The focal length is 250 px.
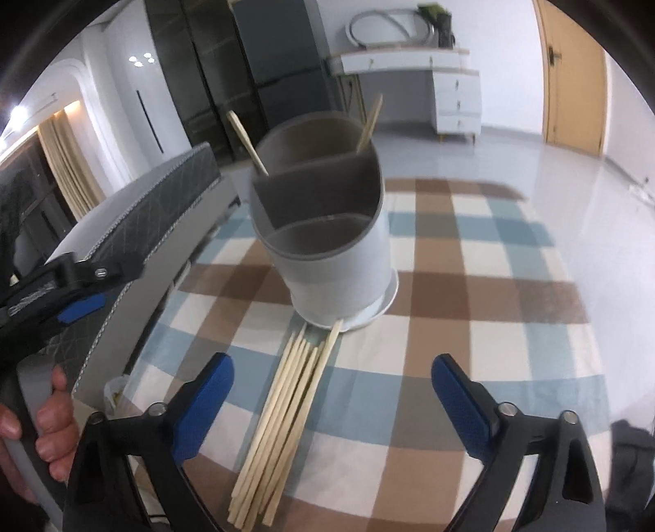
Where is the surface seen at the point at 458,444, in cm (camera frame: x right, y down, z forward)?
(9.9, 12.7, 15.4)

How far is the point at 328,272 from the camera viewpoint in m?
0.184

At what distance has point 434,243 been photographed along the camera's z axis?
0.310 m

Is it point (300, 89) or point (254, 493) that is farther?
point (300, 89)

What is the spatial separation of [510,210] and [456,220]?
113 mm

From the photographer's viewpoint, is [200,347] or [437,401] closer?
[437,401]

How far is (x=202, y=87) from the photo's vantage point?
4.355ft

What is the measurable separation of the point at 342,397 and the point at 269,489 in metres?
0.106

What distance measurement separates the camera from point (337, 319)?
0.772 ft

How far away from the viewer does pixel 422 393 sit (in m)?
0.191

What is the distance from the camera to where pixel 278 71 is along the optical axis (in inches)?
46.63

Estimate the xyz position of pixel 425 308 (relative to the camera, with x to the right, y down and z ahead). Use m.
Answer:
(0.095, 0.025, 0.248)

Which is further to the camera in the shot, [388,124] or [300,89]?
[388,124]

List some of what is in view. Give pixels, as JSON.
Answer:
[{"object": "grey utensil holder", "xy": [331, 249]}]

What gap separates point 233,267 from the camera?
0.364 m

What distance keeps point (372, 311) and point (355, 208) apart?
0.098m

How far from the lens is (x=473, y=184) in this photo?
395 millimetres

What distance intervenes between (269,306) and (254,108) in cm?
188.1
